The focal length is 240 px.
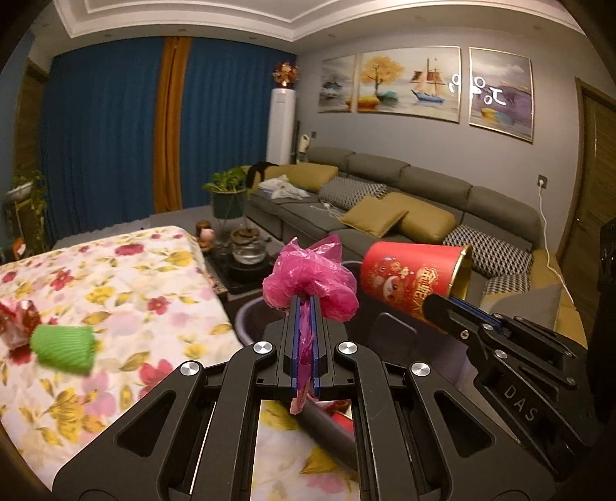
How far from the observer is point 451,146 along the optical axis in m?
1.615

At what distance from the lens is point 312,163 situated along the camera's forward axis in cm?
277.0

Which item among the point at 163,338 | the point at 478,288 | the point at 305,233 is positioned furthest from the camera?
the point at 305,233

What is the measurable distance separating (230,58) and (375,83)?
194.0 cm

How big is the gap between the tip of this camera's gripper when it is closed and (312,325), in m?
0.036

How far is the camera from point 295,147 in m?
3.239

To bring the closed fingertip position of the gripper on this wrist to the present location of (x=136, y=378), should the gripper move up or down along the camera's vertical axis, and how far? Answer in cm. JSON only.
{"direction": "down", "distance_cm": 11.1}

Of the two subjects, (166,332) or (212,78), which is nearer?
(166,332)

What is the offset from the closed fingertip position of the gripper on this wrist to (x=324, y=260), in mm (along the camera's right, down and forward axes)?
(11, -26, 9)

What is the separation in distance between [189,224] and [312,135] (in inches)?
86.42

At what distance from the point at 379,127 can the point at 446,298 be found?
2.489 m

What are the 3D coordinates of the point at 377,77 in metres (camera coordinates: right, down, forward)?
(0.768, -1.805, 1.967)

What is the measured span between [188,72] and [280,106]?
1360 millimetres

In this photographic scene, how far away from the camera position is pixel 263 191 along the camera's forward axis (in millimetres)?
2339

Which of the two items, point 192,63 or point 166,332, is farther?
point 192,63

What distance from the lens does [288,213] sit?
77.32 inches

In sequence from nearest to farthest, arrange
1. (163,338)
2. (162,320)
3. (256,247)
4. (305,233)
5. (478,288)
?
(163,338)
(162,320)
(256,247)
(478,288)
(305,233)

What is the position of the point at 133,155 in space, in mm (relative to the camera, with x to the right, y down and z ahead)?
(-2068, -1077, 2089)

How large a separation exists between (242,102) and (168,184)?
1458mm

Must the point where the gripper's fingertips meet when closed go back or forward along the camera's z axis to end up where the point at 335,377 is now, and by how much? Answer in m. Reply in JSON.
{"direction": "back", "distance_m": 0.063}

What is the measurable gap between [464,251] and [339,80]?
119.14 inches

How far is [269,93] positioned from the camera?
2836mm

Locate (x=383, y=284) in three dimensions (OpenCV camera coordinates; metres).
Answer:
(0.061, 0.030, 0.177)

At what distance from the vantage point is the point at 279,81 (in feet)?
8.834

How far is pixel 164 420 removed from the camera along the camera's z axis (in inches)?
1.87

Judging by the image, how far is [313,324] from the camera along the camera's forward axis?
96mm
